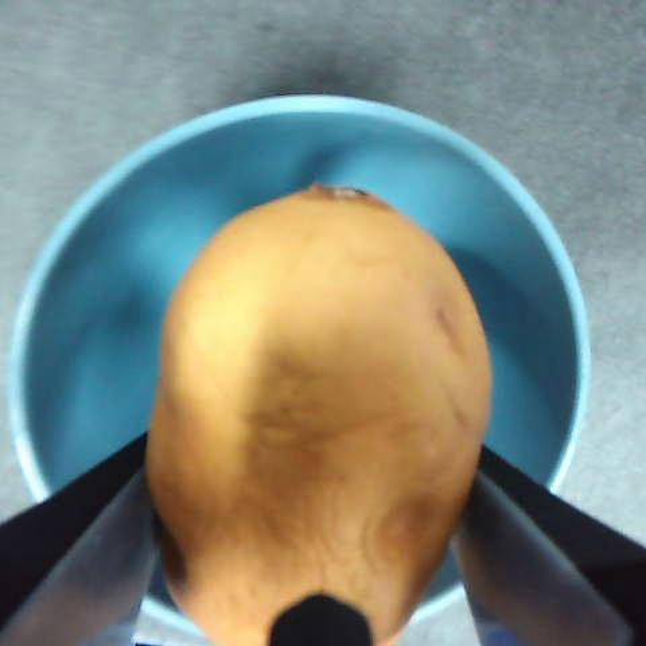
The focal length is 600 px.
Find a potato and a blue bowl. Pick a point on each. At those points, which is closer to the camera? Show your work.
Potato: at (320, 413), depth ≈ 7.9 cm
Blue bowl: at (111, 265), depth ≈ 13.8 cm
Compare the depths: 7.9 < 13.8
Closer: potato
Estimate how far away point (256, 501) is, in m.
0.08
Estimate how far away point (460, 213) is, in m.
0.14
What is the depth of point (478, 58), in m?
0.17
